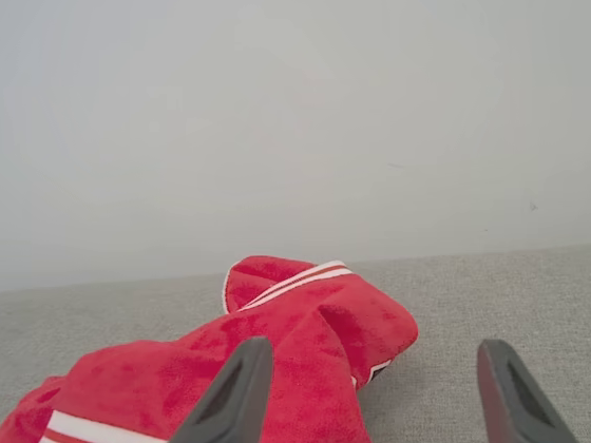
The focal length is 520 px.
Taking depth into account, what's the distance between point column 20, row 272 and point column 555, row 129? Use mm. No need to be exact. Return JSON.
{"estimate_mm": 690}
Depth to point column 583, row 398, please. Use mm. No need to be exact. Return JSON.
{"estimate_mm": 237}
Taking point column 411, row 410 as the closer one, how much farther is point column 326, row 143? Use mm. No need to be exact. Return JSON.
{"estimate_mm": 332}
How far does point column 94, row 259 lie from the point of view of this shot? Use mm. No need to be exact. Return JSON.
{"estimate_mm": 714}
